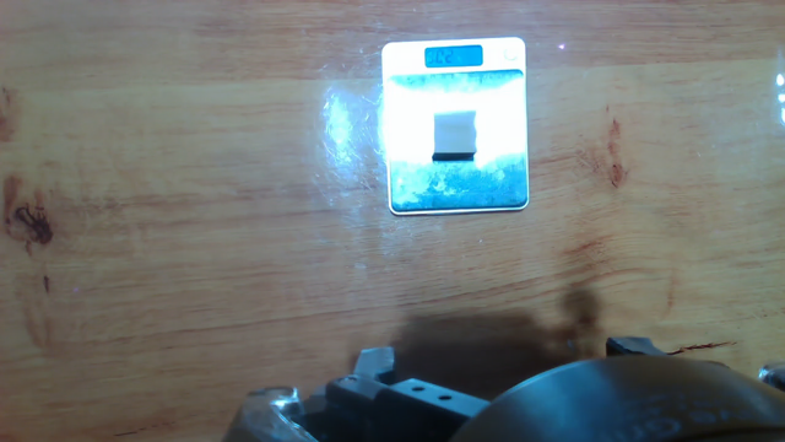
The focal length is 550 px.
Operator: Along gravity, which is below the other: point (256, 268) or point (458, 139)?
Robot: point (256, 268)
